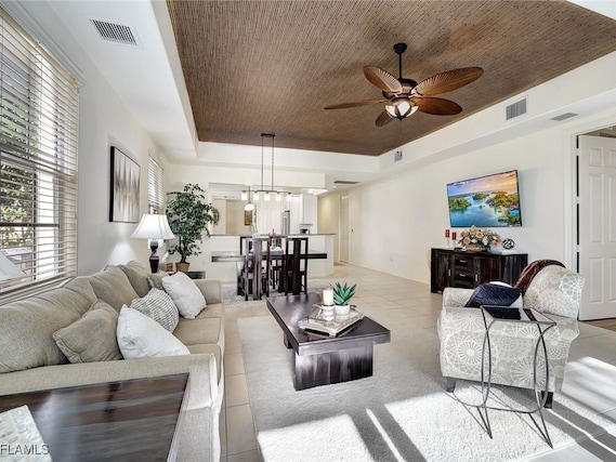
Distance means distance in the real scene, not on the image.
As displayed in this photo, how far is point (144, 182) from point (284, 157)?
290 centimetres

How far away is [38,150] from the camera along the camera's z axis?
177cm

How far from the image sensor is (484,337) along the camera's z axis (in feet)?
6.47

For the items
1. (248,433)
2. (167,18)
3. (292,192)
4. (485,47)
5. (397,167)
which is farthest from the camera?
(292,192)

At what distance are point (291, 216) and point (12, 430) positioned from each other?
296 inches

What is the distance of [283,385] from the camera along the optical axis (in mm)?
2280

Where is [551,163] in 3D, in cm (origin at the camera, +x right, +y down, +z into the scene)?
(330, -91, 398)

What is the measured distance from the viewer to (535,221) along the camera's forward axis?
4.20m

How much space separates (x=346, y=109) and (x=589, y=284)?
3882 mm

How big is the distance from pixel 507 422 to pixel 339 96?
3.68 meters

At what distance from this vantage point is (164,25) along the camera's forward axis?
2.20 meters

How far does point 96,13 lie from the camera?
6.24ft

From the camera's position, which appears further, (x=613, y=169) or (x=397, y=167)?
(x=397, y=167)

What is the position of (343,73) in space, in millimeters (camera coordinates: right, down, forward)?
(399, -1727, 3314)

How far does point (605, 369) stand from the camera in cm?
241

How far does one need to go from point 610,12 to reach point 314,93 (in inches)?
108

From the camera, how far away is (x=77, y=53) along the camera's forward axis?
2237 millimetres

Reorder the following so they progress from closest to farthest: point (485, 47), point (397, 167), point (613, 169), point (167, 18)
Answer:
1. point (167, 18)
2. point (485, 47)
3. point (613, 169)
4. point (397, 167)

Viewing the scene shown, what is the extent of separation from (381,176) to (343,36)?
526 cm

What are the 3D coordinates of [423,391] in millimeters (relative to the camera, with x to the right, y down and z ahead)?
(837, 1150, 2153)

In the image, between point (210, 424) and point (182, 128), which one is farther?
point (182, 128)

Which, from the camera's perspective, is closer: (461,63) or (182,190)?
(461,63)

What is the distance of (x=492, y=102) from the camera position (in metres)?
4.04
